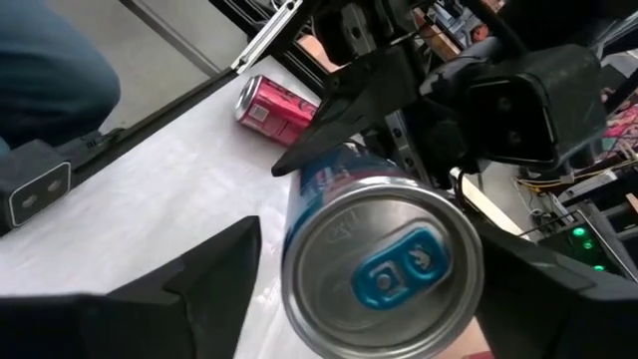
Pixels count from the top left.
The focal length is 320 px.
<question>Quick one: in the image, is the red can @ (273,111) right of the blue-topped can @ (382,264) or left of it?</question>
<answer>left</answer>
<question>Does sliding the blue-topped can @ (382,264) across to the red can @ (273,111) bring it closer to the camera or take it farther from the camera?</question>
<answer>farther</answer>
<question>Within the camera frame, is the blue-topped can @ (382,264) situated up or down from the red can @ (273,111)?</question>
<answer>down</answer>
